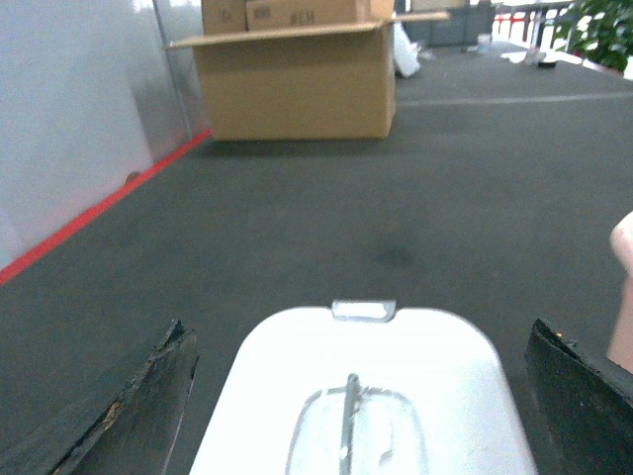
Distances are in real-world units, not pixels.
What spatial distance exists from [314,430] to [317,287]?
0.650 ft

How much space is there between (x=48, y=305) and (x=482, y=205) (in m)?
0.626

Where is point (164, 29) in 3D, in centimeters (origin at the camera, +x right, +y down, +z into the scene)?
(-40.5, -54.9, 100.0)

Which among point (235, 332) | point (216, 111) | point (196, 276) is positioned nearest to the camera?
point (235, 332)

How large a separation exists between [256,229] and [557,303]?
16.50 inches

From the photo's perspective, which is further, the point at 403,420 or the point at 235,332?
the point at 235,332

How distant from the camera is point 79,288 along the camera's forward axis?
526 millimetres

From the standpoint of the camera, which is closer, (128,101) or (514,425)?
(514,425)

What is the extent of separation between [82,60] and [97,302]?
523mm

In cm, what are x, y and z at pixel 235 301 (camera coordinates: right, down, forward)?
(-10.7, 6.5, 47.6)

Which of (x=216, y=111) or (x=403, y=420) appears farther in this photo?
(x=216, y=111)

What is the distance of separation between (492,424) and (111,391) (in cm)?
30.2

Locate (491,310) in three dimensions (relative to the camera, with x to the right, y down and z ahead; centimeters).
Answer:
(17.6, 6.8, 42.5)

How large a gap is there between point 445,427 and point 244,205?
0.514 m

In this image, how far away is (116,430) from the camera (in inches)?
2.66

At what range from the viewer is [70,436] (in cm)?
6.3

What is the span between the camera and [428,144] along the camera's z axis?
2.956 feet

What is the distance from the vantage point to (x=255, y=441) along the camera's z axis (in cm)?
30.7

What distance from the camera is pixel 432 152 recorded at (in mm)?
854

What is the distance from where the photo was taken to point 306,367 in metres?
0.364

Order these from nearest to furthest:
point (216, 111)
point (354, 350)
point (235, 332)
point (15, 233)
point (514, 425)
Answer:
1. point (514, 425)
2. point (354, 350)
3. point (235, 332)
4. point (15, 233)
5. point (216, 111)

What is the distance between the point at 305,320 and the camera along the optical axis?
41.4 centimetres

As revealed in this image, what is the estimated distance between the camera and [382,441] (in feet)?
0.978
